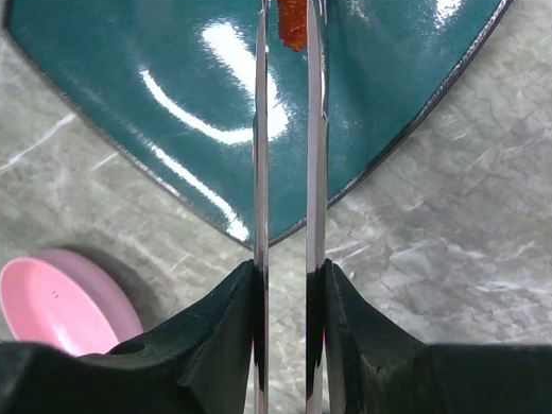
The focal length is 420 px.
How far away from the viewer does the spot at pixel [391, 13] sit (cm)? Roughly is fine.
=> about 16 cm
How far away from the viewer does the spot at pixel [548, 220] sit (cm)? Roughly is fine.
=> about 19 cm
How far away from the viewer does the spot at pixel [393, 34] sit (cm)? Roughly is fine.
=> about 17 cm
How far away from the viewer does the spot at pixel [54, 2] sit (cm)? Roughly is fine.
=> about 20 cm
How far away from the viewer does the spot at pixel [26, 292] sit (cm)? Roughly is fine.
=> about 30 cm
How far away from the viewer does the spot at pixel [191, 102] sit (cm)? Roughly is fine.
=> about 21 cm
